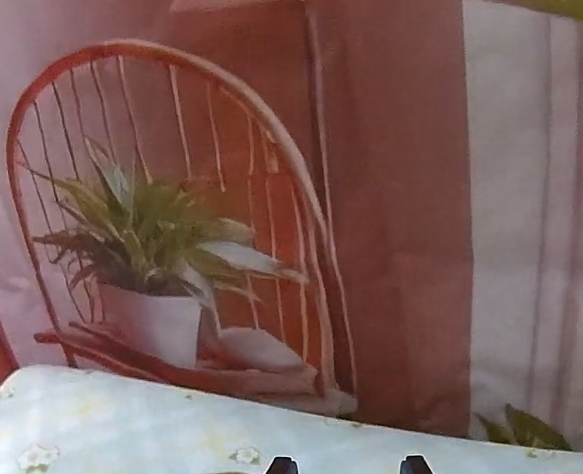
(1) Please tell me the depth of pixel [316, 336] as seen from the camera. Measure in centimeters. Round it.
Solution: 52
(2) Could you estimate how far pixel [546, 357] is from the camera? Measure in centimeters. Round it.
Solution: 42
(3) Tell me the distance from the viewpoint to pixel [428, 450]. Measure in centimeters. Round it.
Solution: 41
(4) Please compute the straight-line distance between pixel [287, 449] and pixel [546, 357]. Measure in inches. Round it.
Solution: 9
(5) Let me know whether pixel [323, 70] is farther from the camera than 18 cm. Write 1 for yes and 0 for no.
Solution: 1
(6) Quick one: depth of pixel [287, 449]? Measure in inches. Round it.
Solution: 17
